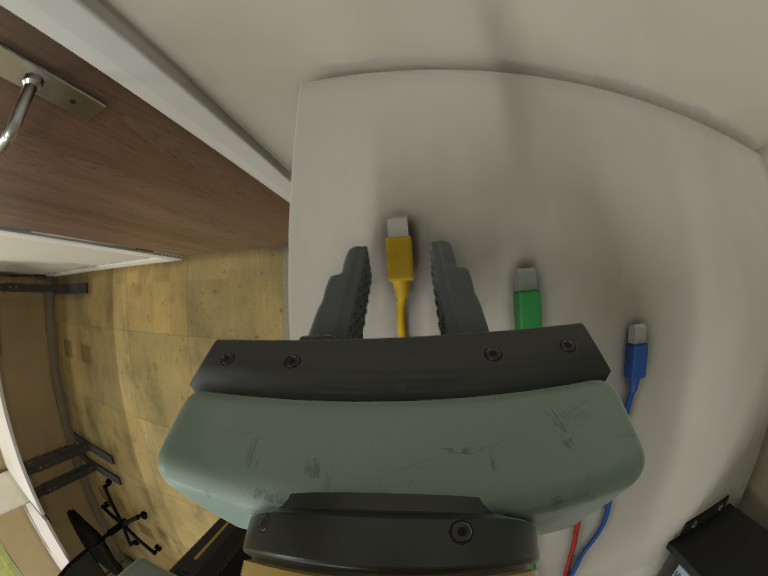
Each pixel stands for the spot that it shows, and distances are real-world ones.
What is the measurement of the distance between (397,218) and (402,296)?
0.046 meters

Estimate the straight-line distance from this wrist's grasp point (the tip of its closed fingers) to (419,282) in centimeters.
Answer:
2.7

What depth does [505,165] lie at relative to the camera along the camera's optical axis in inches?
7.07

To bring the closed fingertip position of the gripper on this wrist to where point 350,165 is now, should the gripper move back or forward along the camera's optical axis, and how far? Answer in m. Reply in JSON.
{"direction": "forward", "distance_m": 0.028}

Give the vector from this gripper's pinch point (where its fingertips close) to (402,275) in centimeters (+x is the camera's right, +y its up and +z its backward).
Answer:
(0.2, -0.8, -0.9)

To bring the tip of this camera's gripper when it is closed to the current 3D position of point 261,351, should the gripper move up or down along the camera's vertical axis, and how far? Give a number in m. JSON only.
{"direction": "down", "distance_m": 0.033}

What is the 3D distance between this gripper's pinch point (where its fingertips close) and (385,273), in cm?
2.6

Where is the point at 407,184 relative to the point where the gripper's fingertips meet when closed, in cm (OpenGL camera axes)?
(0.6, 5.1, -2.3)

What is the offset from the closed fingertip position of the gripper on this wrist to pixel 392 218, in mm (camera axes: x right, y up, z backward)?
(-4, 26, -13)

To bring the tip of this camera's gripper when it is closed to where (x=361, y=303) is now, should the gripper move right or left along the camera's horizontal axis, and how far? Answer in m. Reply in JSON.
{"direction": "left", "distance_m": 0.019}

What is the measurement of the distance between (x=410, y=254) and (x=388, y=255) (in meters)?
0.013

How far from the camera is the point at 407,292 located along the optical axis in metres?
0.176

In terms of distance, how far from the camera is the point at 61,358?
4.327 ft

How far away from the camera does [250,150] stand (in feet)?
1.032

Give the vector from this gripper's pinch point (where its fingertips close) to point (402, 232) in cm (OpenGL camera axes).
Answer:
(0.2, 1.7, -1.2)

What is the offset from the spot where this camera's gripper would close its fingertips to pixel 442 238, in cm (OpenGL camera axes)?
(2.7, 1.5, -2.0)

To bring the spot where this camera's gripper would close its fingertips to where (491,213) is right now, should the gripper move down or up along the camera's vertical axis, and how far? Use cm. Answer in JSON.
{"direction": "up", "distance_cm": 3.2}

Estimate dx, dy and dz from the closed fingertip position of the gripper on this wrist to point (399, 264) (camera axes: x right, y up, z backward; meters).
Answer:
(0.000, -0.002, -0.010)

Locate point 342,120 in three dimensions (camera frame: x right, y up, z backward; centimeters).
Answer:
(-3.0, 11.9, -19.2)
